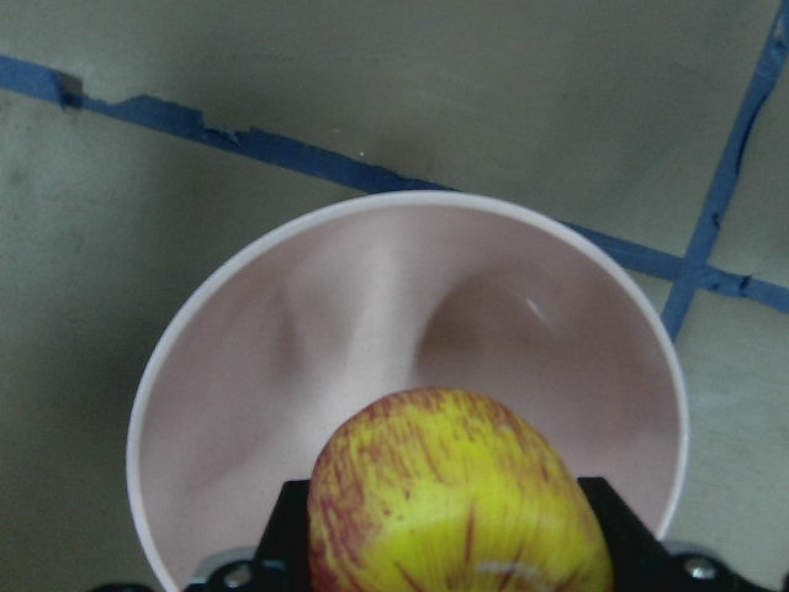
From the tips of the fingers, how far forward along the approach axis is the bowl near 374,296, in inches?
The forward offset of the bowl near 374,296 from the gripper's fingertips along the tool axis is 1.6 in.

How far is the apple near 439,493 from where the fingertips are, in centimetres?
Right now, the apple near 439,493 is 3.1 cm from the gripper tips.

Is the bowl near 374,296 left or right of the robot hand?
To grasp the bowl near 374,296, the jaws have to slide left.

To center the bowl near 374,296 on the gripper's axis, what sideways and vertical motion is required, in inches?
The alignment correction needed for the bowl near 374,296 in the tool frame is 0.8 in left and 2.1 in up.

